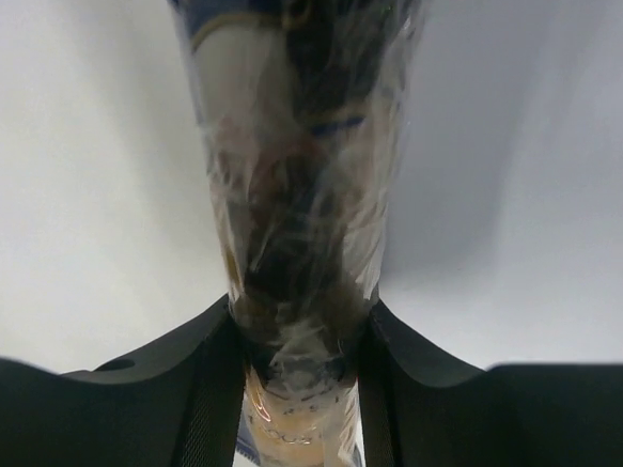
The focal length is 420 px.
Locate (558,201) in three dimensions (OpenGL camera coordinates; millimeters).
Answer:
(69, 9, -115)

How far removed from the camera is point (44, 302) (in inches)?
8.51

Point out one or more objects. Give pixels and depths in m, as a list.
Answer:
- packet (299, 139): 0.072 m

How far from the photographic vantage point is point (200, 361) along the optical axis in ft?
0.265

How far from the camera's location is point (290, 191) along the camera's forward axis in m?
0.078

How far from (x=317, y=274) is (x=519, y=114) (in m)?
0.064

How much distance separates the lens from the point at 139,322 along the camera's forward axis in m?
0.206

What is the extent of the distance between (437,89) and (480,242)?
5.1 cm

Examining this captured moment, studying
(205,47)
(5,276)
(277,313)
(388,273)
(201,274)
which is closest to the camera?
(205,47)

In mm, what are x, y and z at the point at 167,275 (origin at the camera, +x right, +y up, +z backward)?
(-60, -18, -177)

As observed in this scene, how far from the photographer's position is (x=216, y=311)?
0.361 ft

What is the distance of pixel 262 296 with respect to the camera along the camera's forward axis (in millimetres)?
95

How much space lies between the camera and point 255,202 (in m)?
0.080

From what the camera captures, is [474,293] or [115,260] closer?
[474,293]

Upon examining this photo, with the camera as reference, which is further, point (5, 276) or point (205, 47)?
point (5, 276)

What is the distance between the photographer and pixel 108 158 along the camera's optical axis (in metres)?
0.142

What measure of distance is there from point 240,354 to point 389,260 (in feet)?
0.194

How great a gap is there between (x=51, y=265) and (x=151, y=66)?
0.121 meters
